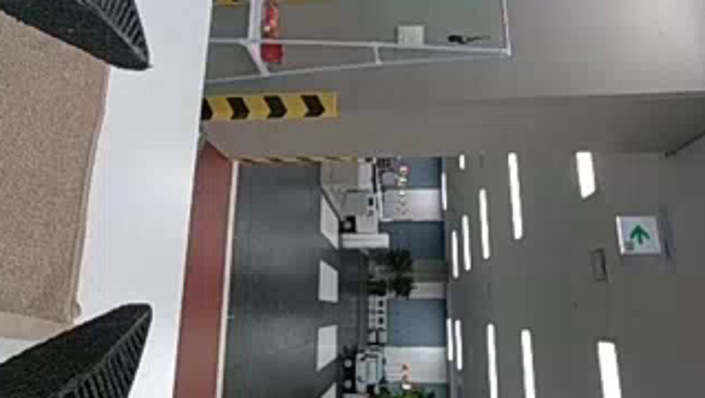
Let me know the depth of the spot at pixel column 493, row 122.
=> about 8.1ft
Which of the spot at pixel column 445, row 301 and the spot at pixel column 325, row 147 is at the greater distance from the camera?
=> the spot at pixel column 445, row 301
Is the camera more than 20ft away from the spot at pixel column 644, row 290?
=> no
